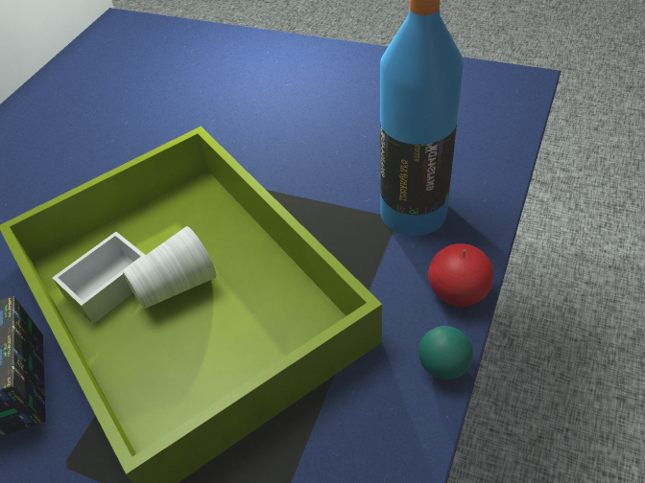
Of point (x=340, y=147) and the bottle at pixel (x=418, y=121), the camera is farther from point (x=340, y=147).
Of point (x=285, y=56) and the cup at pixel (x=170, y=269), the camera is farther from point (x=285, y=56).
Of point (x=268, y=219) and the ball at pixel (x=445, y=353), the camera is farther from point (x=268, y=219).
